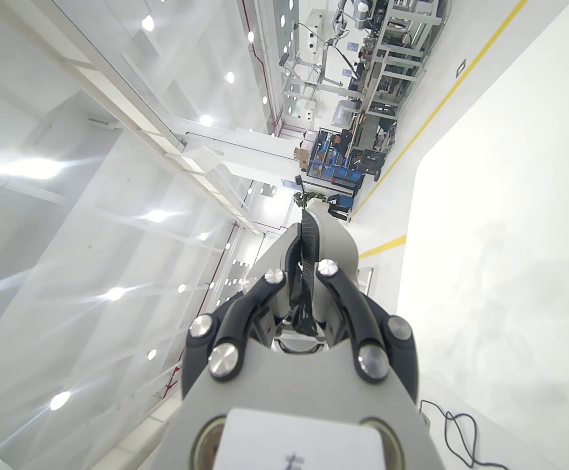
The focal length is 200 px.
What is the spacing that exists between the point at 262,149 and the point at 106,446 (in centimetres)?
755.4

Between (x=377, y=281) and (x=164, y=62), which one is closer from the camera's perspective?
(x=377, y=281)

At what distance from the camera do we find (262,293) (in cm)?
8.1

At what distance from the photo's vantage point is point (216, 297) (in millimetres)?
6808

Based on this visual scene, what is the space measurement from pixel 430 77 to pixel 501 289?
3.528 m

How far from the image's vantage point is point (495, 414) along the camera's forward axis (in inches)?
9.26

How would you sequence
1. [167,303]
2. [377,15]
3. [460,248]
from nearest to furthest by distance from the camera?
[460,248], [377,15], [167,303]

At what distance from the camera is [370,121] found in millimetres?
3815

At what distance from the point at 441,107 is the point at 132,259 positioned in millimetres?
5727

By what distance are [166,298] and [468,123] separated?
250.71 inches

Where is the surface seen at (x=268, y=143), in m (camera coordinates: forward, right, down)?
(4.659, -0.776, -1.810)

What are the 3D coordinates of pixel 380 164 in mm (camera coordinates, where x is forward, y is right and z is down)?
(3703, 1482, -1040)

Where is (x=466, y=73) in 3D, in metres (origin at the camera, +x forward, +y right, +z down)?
(1.893, 1.569, -1.396)

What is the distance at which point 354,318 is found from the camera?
0.070 m

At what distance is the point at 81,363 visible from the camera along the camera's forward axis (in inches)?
144.14

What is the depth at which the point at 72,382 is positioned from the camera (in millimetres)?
3562

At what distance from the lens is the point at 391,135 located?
3.568 meters

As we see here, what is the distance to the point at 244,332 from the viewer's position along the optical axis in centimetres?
6.9

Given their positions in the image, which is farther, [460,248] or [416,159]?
[416,159]

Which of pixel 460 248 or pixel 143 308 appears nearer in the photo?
pixel 460 248

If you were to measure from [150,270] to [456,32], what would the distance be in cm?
663.5

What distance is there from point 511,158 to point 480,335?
285mm

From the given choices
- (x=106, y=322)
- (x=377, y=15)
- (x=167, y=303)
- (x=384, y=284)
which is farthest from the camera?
(x=167, y=303)
